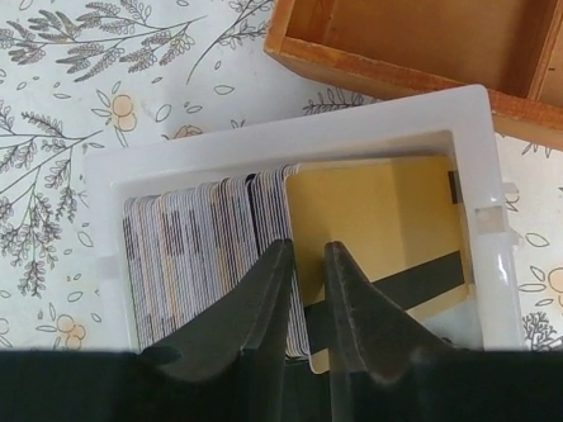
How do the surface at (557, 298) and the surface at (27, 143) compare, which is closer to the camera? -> The surface at (557, 298)
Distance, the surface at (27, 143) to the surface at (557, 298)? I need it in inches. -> About 9.7 inches
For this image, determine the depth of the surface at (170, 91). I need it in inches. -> About 9.7 inches
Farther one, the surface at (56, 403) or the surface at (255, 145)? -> The surface at (255, 145)
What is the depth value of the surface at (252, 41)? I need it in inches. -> About 9.2 inches
